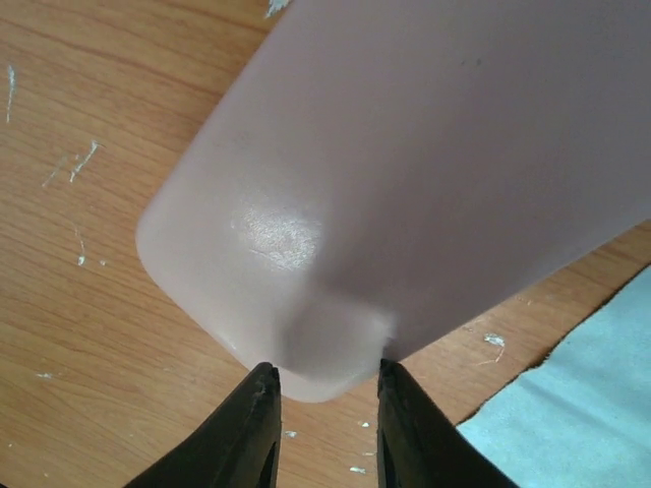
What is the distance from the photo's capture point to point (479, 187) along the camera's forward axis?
0.070 meters

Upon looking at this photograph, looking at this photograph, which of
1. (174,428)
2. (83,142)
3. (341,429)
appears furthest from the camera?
(174,428)

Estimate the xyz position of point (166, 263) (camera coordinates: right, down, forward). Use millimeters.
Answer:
(-38, 5, 96)

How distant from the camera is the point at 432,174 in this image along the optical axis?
0.233 ft

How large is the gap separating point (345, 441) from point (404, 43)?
0.462 feet

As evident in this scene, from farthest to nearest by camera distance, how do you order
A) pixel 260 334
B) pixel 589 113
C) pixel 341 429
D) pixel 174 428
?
pixel 174 428 → pixel 341 429 → pixel 260 334 → pixel 589 113

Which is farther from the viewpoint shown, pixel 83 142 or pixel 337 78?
pixel 83 142

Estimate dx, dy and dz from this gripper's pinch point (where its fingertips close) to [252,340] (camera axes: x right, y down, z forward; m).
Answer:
(-0.019, -0.008, 0.003)

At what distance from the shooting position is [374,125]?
7.0cm

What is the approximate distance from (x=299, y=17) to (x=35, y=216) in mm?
133

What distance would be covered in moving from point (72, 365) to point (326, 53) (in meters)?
0.184

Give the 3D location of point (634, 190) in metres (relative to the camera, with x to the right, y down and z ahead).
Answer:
(0.050, -0.008, 0.064)

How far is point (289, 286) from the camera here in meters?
0.089

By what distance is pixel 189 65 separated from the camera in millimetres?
105

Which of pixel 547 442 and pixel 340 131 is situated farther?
pixel 547 442

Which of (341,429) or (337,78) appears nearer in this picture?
(337,78)

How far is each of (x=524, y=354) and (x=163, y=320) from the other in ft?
0.410

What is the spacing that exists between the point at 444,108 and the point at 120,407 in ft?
0.631

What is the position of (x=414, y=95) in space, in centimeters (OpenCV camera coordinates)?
(1.5, -2.5, 6.6)

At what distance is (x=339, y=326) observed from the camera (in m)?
0.090

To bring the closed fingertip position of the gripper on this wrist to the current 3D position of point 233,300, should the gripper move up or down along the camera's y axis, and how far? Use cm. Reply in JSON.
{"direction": "up", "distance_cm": 1.9}

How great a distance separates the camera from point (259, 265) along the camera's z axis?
89 mm

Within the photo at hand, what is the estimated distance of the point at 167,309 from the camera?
14.7 cm

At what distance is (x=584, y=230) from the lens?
0.226ft

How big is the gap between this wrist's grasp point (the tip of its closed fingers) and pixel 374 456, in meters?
0.077

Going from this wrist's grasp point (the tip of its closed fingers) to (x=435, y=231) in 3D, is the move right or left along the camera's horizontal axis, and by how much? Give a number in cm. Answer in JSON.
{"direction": "right", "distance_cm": 1.9}

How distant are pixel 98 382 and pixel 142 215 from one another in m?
0.126
